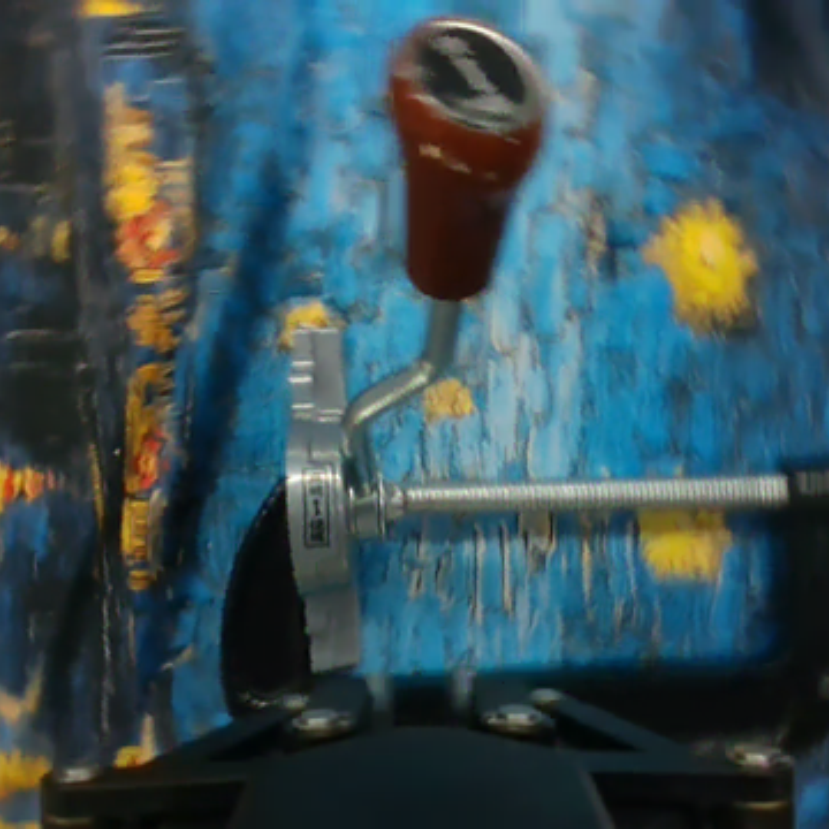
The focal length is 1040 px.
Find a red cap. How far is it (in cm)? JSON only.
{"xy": [466, 141], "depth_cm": 26.3}
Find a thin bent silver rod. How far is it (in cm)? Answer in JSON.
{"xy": [383, 397], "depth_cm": 37.1}
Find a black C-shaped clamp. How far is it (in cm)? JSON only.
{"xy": [270, 622], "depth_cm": 46.9}
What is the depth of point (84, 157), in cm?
47.4
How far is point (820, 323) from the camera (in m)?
0.50
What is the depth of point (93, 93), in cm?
47.4
